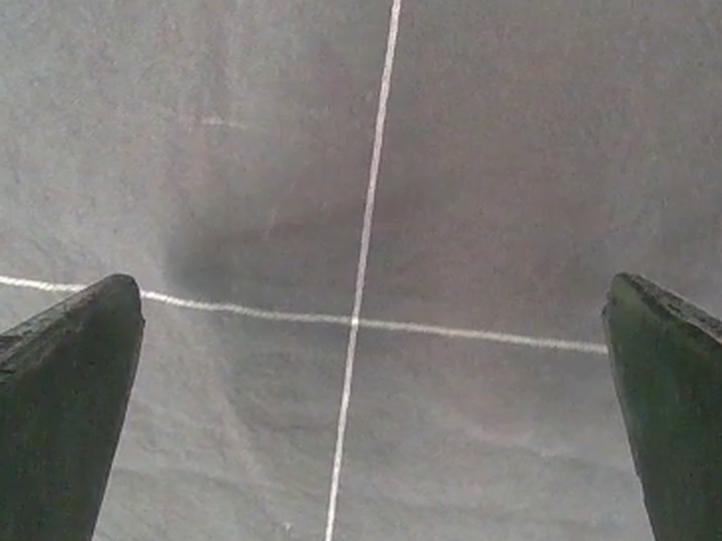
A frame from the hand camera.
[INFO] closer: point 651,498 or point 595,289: Point 651,498
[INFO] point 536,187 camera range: 0.145 m
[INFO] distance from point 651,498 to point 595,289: 0.042 m
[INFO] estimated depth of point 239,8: 0.132 m
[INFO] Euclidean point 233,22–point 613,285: 0.086 m
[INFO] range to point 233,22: 0.133 m
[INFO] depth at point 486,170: 0.144 m
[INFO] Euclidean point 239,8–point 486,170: 0.053 m
